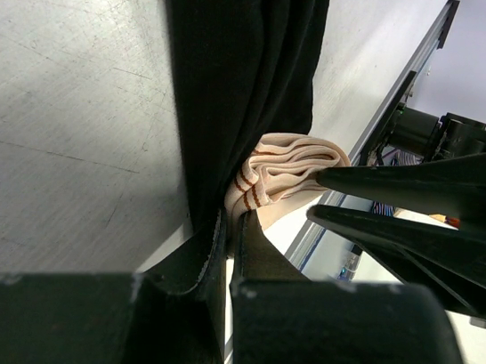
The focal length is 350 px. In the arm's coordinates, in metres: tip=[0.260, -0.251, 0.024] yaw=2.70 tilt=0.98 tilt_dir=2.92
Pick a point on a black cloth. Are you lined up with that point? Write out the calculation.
Black cloth: pixel (247, 12)
Where the gripper would land if lowered straight down: (208, 195)
Offset right in the picture ≈ 0.016 m
Offset up in the picture ≈ 0.075 m
Picture right, in the arm's axes = (cos(yaw), sin(yaw)) = (cos(2.70), sin(2.70)) = (-0.904, 0.427)
Picture up, in the arm's axes = (-sin(yaw), cos(yaw)) = (-0.427, -0.904)
Move = offset right * picture right + offset up * picture up = 0.016 * (-0.904, 0.427) + 0.075 * (-0.427, -0.904) = (-0.046, -0.061) m
New position = tip + move = (0.260, -0.251) + (-0.046, -0.061) = (0.214, -0.312) m
Length of the move = sqrt((-0.046)^2 + (-0.061)^2) = 0.076 m
Lined up (within 0.02 m)? 0.076 >= 0.02, so no
